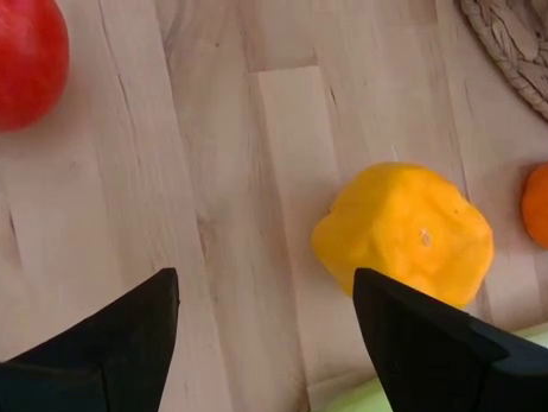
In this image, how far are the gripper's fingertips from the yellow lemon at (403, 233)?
Around 3.3 inches to the yellow lemon at (403, 233).
